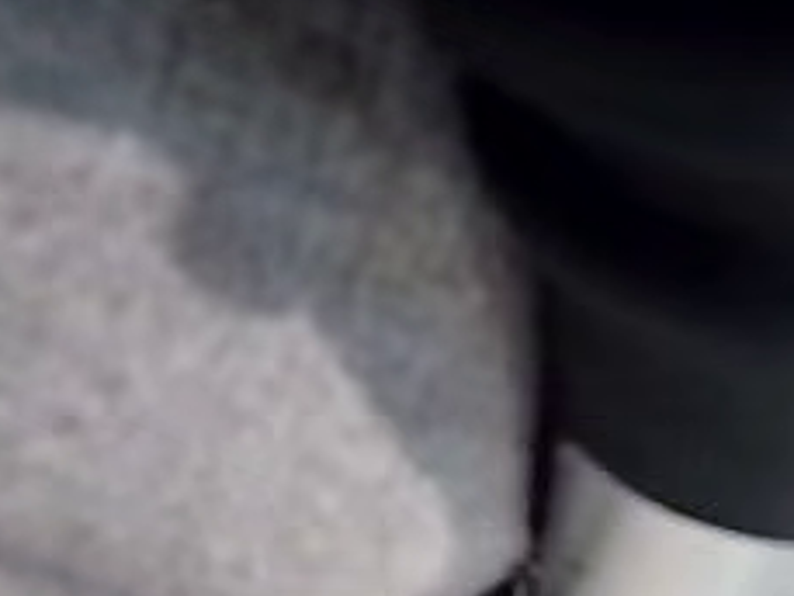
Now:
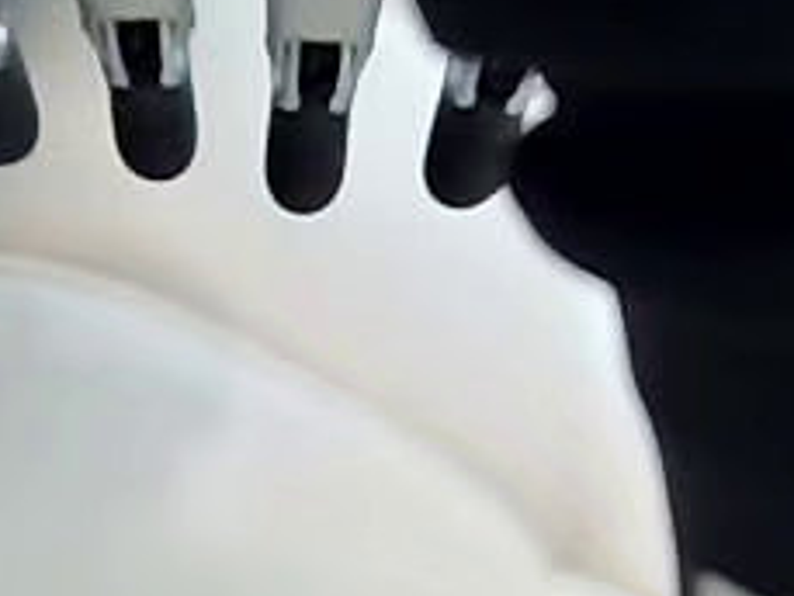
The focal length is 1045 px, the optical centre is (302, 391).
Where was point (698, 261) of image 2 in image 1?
on the gripper
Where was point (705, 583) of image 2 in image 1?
on the gripper
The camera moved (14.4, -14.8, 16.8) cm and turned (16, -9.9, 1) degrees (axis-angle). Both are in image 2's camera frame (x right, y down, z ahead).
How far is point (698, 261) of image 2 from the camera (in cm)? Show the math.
Match in image 1: it moves with the camera, so can't triangulate
Depth by eye ≈ 5.3 cm
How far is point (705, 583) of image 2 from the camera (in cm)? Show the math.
Match in image 1: it moves with the camera, so can't triangulate
Depth by eye ≈ 6.8 cm
